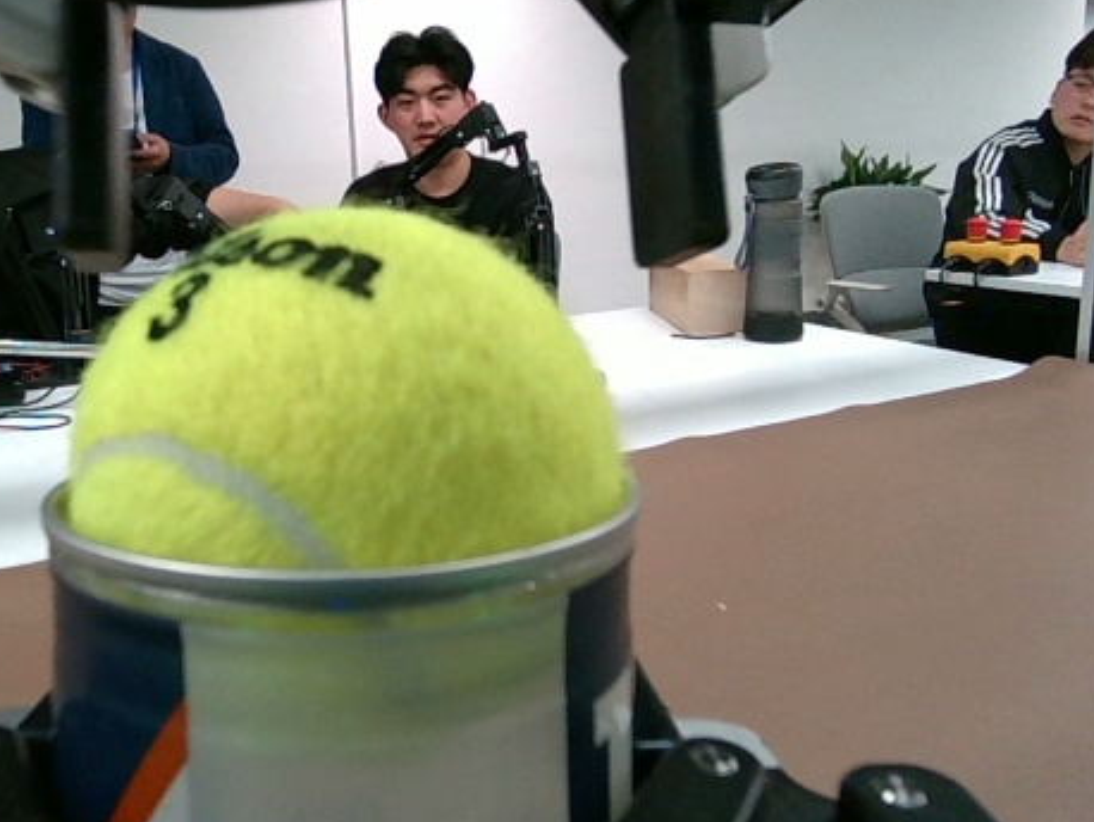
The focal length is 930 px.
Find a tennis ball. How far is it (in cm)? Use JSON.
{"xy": [345, 383], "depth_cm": 8.8}
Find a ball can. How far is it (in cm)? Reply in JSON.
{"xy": [352, 715], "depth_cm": 8.5}
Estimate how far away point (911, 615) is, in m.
0.50
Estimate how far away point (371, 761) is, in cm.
8.5
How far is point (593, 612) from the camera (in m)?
0.10
